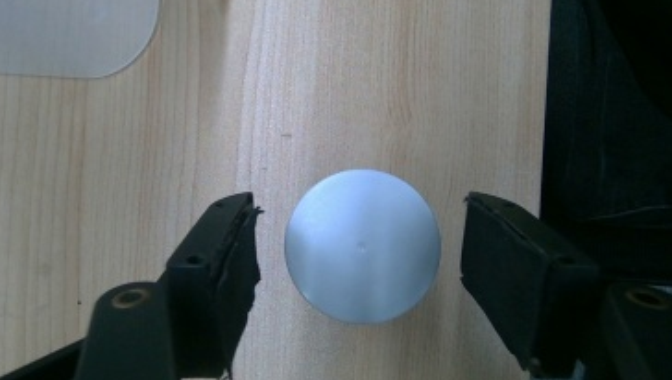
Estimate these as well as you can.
Where in the image can you see a smooth round silver cap?
Answer:
[362, 246]
Compare the depth of the point at [338, 242] and the point at [634, 303]. Which is farther? Tell me briefly.
Answer:
Farther: the point at [338, 242]
